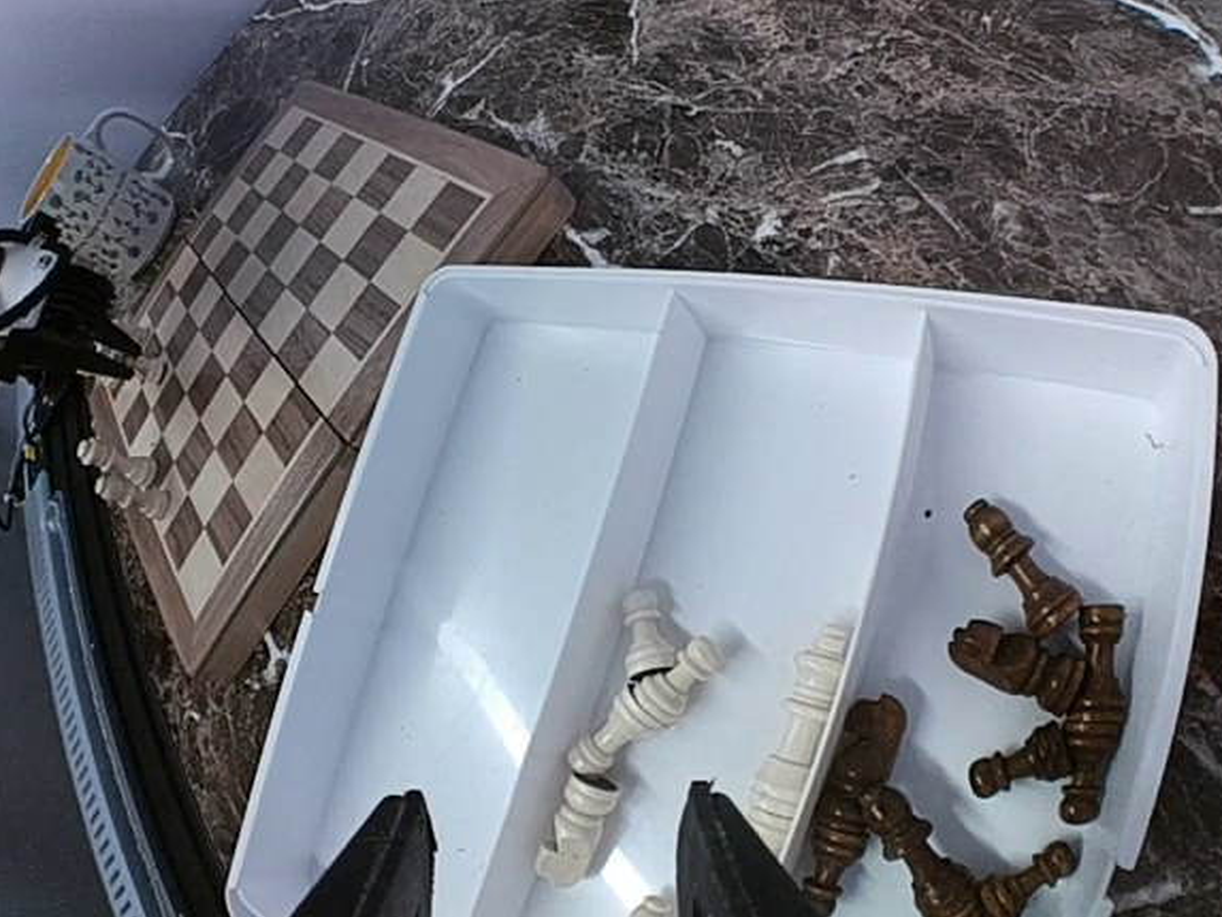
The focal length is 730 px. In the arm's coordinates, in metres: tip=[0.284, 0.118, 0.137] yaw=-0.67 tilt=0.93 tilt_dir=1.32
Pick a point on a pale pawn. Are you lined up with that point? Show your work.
Pale pawn: pixel (781, 777)
Going straight down, the gripper lands at: (759, 773)
Error right in the picture ≈ 0.010 m
Error up in the picture ≈ -0.001 m
Picture right, in the arm's axes = (cos(yaw), sin(yaw)) = (cos(-0.67), sin(-0.67)) = (0.784, -0.621)
Picture up, in the arm's axes = (-sin(yaw), cos(yaw)) = (0.621, 0.784)
Move = error right × picture right + error up × picture up = 0.010 × (0.784, -0.621) + (-0.001) × (0.621, 0.784) = (0.007, -0.007) m
New position = tip + move = (0.284, 0.118) + (0.007, -0.007) = (0.291, 0.111) m
Distance to move = √(0.007² + (-0.007)²) = 0.010 m
Lined up (within 0.02 m)? 0.010 < 0.02, so yes
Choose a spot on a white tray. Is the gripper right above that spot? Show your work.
White tray: pixel (768, 446)
Going straight down, the gripper lands at: (759, 773)
Error right in the picture ≈ 0.011 m
Error up in the picture ≈ 0.101 m
Picture right, in the arm's axes = (cos(yaw), sin(yaw)) = (cos(-0.67), sin(-0.67)) = (0.784, -0.621)
Picture up, in the arm's axes = (-sin(yaw), cos(yaw)) = (0.621, 0.784)
Move = error right × picture right + error up × picture up = 0.011 × (0.784, -0.621) + 0.101 × (0.621, 0.784) = (0.071, 0.072) m
New position = tip + move = (0.284, 0.118) + (0.071, 0.072) = (0.355, 0.190) m
Distance to move = √(0.071² + 0.072²) = 0.101 m
Lined up (within 0.02 m)? 0.101 ≥ 0.02, so no
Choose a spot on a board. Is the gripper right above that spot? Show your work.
Board: pixel (276, 312)
Going straight down, the gripper lands at: (759, 773)
Error right in the picture ≈ -0.223 m
Error up in the picture ≈ 0.217 m
Picture right, in the arm's axes = (cos(yaw), sin(yaw)) = (cos(-0.67), sin(-0.67)) = (0.784, -0.621)
Picture up, in the arm's axes = (-sin(yaw), cos(yaw)) = (0.621, 0.784)
Move = error right × picture right + error up × picture up = -0.223 × (0.784, -0.621) + 0.217 × (0.621, 0.784) = (-0.040, 0.309) m
New position = tip + move = (0.284, 0.118) + (-0.040, 0.309) = (0.244, 0.427) m
Distance to move = √((-0.040)² + 0.309²) = 0.312 m
Lined up (within 0.02 m)? 0.312 ≥ 0.02, so no
